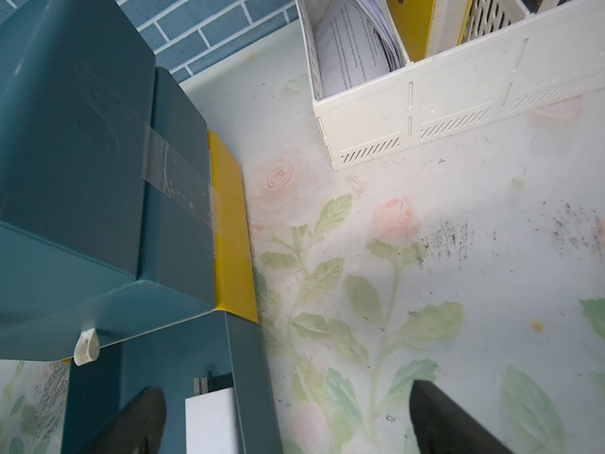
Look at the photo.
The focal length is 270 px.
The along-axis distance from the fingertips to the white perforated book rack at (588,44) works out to 7 inches.
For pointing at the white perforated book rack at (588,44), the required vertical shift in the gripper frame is up.
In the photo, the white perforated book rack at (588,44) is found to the right of the gripper.
